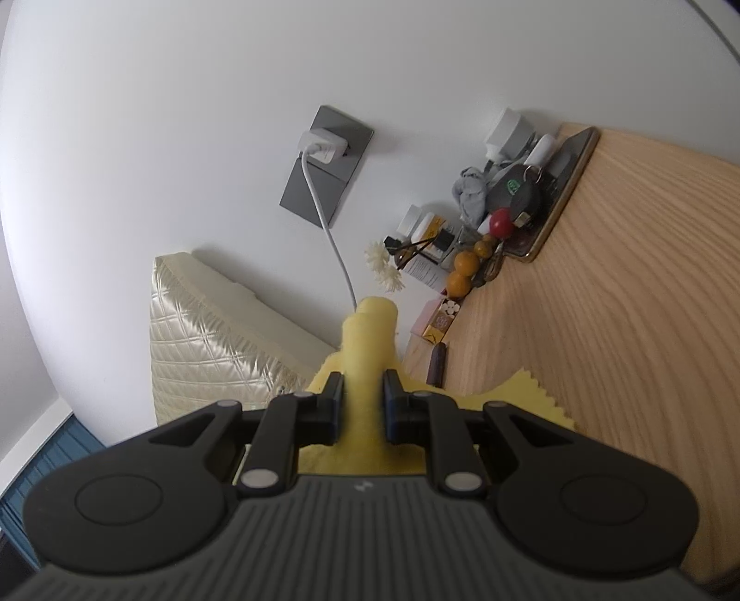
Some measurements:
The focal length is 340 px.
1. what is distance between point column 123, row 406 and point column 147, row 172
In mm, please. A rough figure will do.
Straight line: 1247 mm.
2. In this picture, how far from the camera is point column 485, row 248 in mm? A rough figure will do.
337 mm or so.
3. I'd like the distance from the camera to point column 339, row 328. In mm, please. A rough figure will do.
618 mm.
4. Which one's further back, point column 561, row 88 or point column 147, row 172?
Point column 147, row 172, by depth.
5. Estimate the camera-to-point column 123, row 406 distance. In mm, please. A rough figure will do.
It's about 1290 mm away.
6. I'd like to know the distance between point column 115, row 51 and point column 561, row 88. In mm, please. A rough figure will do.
800 mm or so.
